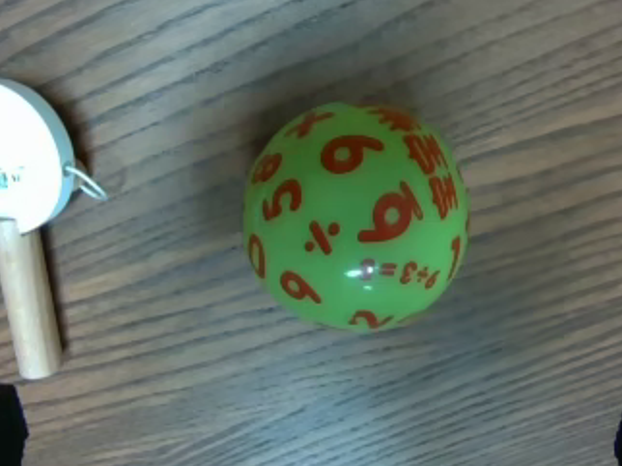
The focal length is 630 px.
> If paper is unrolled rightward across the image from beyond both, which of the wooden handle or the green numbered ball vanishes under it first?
The wooden handle.
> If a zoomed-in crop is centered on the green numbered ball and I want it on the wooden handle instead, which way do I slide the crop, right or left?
Left.
